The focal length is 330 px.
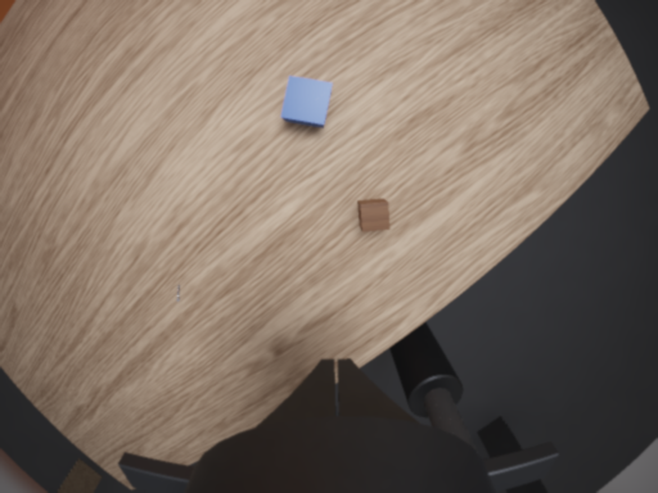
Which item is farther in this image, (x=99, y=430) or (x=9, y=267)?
(x=99, y=430)

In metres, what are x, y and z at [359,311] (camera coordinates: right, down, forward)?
(0.040, 0.086, 0.433)

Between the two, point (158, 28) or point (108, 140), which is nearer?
point (158, 28)

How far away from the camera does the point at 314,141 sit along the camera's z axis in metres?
0.374

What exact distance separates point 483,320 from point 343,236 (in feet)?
4.303

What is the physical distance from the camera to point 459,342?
57.77 inches

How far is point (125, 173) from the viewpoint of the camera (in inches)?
14.79

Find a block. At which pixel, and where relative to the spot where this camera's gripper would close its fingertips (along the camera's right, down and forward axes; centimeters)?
(373,215), offset (4.6, -8.4, 23.6)

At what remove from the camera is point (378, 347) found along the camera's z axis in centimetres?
44.9

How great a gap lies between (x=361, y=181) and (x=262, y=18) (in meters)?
0.238

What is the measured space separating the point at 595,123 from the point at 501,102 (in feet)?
0.593

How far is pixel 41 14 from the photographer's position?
0.294 metres

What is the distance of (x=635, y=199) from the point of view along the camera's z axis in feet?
4.234

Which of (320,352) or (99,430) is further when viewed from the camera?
(99,430)

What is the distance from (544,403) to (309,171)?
2158 mm

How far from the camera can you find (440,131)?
0.372 m

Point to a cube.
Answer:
(306, 102)

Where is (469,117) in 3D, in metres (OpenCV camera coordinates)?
(0.175, -0.161, 0.367)

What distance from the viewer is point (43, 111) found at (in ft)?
1.121
